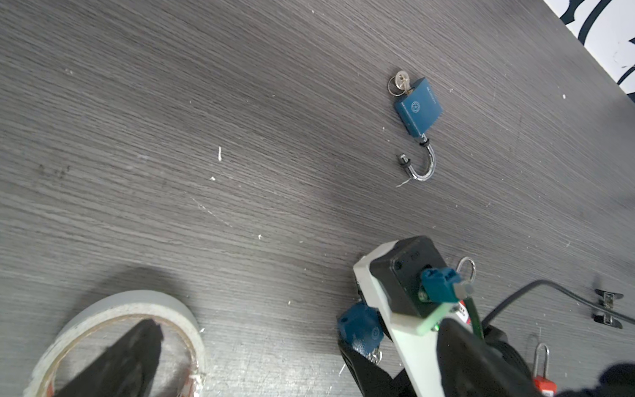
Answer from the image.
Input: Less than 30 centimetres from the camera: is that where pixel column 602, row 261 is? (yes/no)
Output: no
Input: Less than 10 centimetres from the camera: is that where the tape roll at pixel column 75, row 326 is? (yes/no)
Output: no
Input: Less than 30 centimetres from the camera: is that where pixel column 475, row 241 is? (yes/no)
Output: no
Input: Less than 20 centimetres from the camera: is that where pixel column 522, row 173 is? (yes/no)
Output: no
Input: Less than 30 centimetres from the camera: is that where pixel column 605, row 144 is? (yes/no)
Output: no
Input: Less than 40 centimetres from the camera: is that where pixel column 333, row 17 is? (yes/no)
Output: yes
